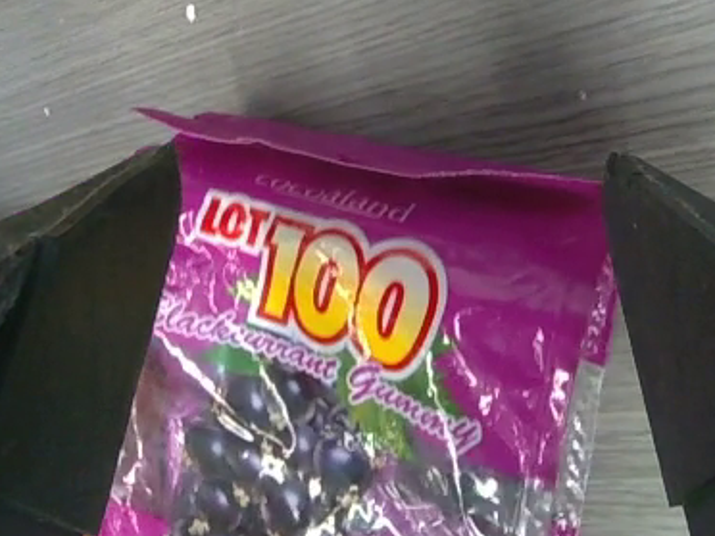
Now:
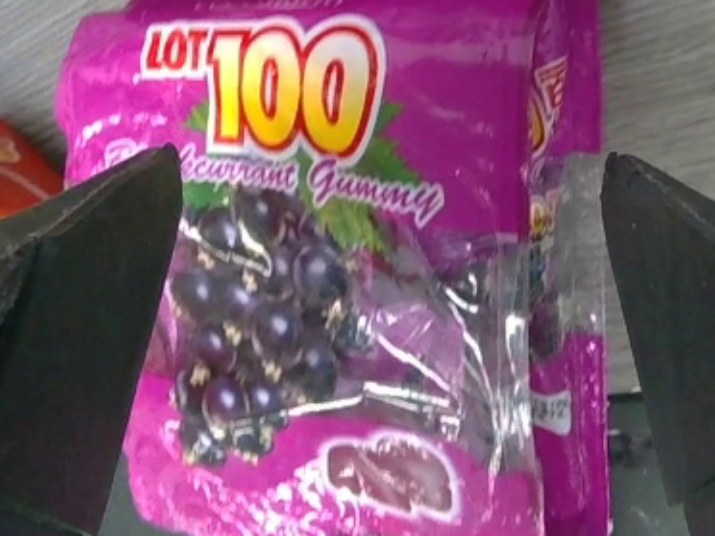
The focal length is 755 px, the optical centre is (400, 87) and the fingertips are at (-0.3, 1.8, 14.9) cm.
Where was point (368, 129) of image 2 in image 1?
[419, 354]
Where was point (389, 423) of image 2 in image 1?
out of view
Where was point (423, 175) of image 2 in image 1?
[466, 410]
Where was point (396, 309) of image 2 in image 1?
[410, 505]
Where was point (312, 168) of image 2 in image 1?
[354, 369]
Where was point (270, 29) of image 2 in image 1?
[334, 232]
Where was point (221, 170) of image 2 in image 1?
[259, 341]
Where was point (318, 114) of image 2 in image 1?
[370, 324]
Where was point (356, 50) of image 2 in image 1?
[419, 279]
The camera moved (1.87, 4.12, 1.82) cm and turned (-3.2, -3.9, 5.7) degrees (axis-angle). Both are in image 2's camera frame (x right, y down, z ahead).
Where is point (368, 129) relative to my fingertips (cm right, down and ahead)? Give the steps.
Match in image 1: (419, 354)
Lens distortion: small
Without the rotation = (419, 354) rotated by (3.2, 3.9, -5.7) degrees = (494, 303)
Disparity in y = 303 − 129 = 174 px
Pixels from centre = 303 − 87 = 216 px
Depth = (focal length × move down − pixels from centre × move ahead) / disparity = (755 × 4.12 − 216 × 1.82) / 174 = (3110.6 − 393.12) / 174 = 2717.48 / 174 = 15.6 cm
Right of the camera = (x − centre x) × depth / focal length = (368 − 400) × 15.6 / 755 = -0.7 cm
Down from the camera = (y − centre y) × depth / focal length = (129 − 87) × 15.6 / 755 = 0.9 cm
From the fingertips = (right, down, depth) − fingertips = (-0.7, 0.9, 15.6) − (-0.3, 1.8, 14.9) = (-0.4, -0.9, 0.7) cm
Between the fingers? maybe
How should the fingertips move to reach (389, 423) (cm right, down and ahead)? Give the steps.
Match in image 1: out of view, so can't triangulate
Estimated depth ≈ 16.1 cm
Right of the camera = (x − centre x) × depth / focal length = (389 − 400) × 16.1 / 755 = -0.2 cm
Down from the camera = (y − centre y) × depth / focal length = (423 − 87) × 16.1 / 755 = 7.2 cm
From the fingertips = (right, down, depth) − fingertips = (-0.2, 7.2, 16.1) − (-0.3, 1.8, 14.9) = (0.1, 5.4, 1.2) cm
Between the fingers? no
